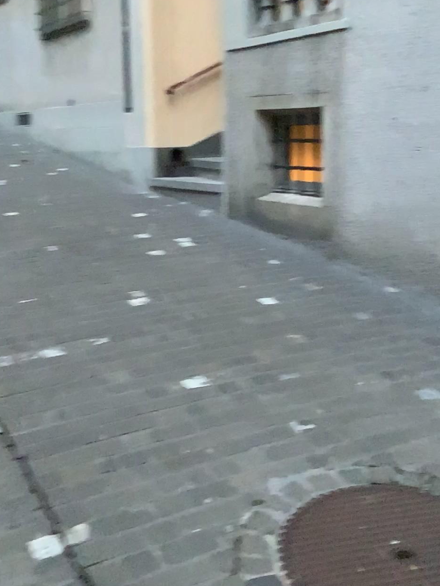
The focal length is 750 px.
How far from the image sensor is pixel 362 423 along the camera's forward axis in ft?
9.74

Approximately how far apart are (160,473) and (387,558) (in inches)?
31.9

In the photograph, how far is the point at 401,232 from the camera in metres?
4.66

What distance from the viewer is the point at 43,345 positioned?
365cm

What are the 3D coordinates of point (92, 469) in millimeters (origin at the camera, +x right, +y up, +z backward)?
(-429, -597, -2635)

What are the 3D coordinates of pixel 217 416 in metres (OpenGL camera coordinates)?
(-0.01, -0.48, -3.01)

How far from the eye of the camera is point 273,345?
3.69 meters

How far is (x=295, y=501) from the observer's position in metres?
2.47

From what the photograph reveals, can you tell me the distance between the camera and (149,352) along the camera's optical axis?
3593 mm

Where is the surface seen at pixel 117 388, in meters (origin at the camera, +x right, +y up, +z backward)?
(-0.43, -0.40, -3.24)

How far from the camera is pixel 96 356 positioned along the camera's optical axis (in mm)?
3545

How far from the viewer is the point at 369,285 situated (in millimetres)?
4614

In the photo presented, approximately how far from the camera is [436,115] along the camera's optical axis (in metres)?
4.28
